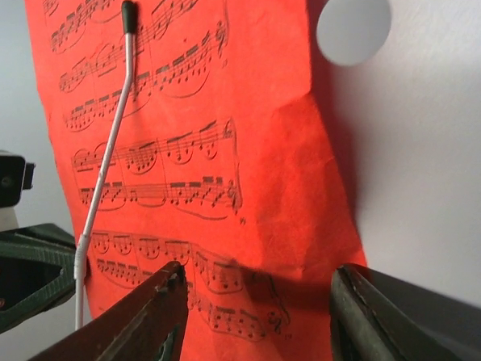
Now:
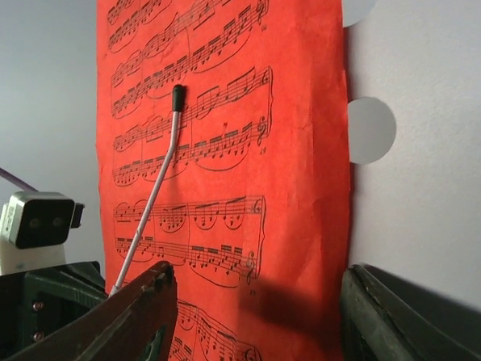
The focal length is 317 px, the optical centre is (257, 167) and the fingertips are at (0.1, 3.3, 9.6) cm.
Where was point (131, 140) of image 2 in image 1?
[79, 76]
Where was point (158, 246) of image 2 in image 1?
[129, 190]
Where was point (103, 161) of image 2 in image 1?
[50, 106]
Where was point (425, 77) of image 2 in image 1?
out of view
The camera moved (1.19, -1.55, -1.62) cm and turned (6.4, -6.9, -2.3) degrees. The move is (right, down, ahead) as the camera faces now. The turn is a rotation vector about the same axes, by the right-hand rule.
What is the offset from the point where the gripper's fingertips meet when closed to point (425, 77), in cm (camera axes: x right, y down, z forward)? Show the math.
Same point in image 1: out of view, so can't triangulate
Depth: about 7.7 cm
Right of the camera = (x - centre x) * depth / focal length = (425 - 257) * 7.7 / 317 = 4.1 cm
Down from the camera = (y - centre y) * depth / focal length = (77 - 167) * 7.7 / 317 = -2.2 cm
Offset = (right, down, depth) - fingertips = (4.1, -2.2, 7.7) - (0.1, 3.3, 9.6) = (4.0, -5.5, -1.9) cm
If I closed now, would that point be between the fingertips? no
